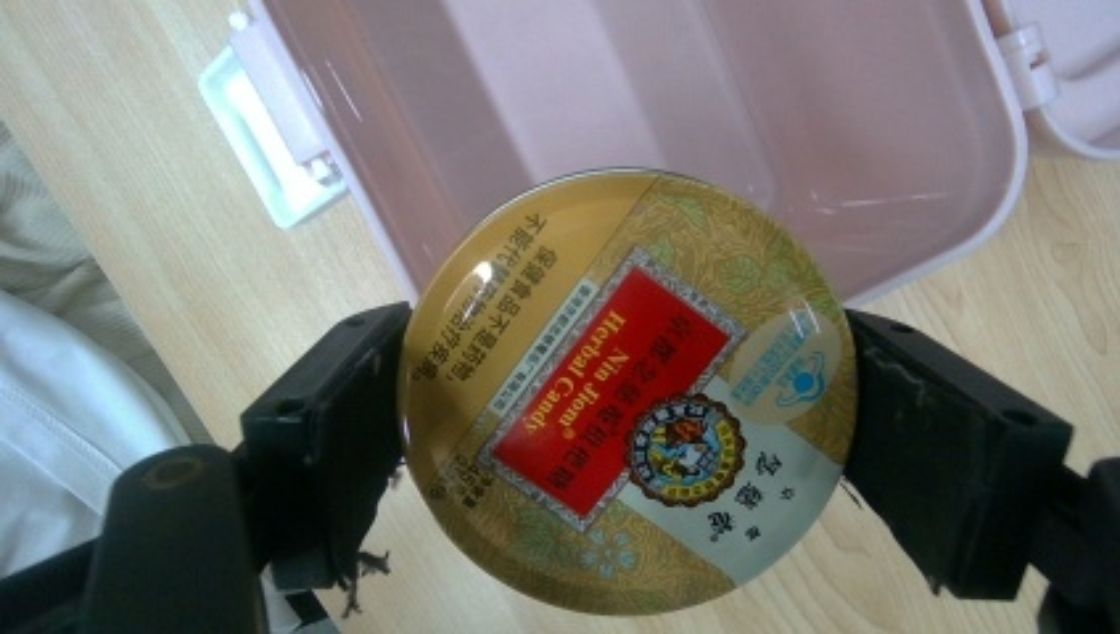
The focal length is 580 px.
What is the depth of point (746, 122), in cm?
26.1
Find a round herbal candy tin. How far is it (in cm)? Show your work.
Position in the image: (627, 368)
Edges: (402, 393), (854, 393)
Apparent size = 854 - 402 = 452 px
Real size ≈ 6.5 cm
Distance = focal length * real size / apparent size = 580 * 6.5 / 452 = 8.3 cm
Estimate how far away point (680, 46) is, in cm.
25.5
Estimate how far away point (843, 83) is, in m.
0.195
